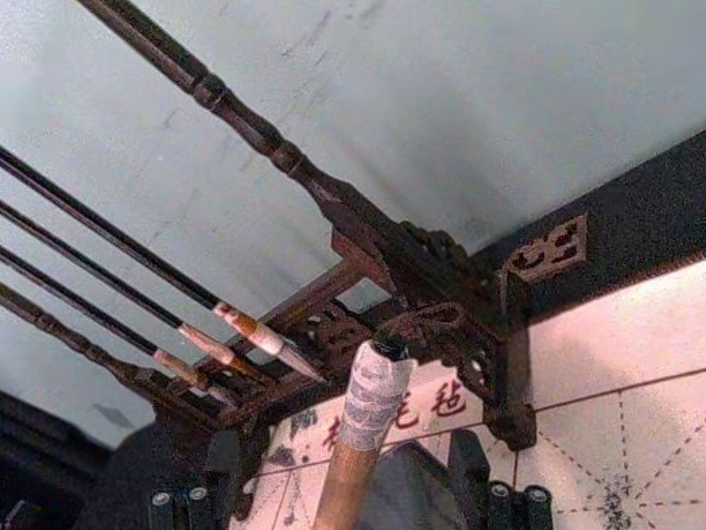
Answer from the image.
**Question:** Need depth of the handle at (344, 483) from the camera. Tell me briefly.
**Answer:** That's 0.151 m.

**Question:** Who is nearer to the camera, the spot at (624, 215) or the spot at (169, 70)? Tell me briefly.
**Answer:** The spot at (169, 70), by the look of it.

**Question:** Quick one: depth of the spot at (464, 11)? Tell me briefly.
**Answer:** 0.277 m.

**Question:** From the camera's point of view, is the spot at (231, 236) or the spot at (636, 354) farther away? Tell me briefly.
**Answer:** That would be the spot at (231, 236).

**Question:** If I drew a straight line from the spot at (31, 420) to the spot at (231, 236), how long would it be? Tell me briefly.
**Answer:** It's about 0.709 m.

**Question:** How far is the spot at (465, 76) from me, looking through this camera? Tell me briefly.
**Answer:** Roughly 0.300 m.

